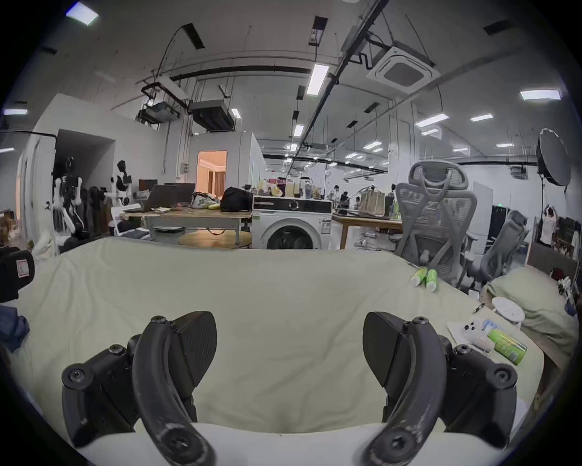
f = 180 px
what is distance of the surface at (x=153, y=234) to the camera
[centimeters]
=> Roughly 117.8 centimeters from the viewpoint.
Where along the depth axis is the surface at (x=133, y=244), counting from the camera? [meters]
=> 0.761 meters or so.
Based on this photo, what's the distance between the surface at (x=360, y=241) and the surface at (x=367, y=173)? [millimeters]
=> Roughly 4935 millimeters.
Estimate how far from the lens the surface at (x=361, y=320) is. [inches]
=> It's roughly 15.2 inches from the lens.
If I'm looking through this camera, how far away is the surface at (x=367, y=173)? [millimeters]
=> Looks like 7021 millimeters.
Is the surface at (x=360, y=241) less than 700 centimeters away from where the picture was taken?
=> Yes.
